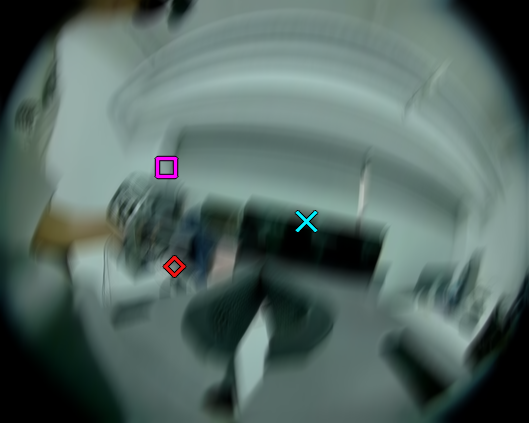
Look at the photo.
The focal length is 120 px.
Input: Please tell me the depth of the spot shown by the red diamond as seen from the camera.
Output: 64.5 centimeters
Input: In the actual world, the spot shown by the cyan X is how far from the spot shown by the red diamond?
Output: 81.4 centimeters
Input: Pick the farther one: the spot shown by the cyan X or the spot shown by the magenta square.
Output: The spot shown by the magenta square
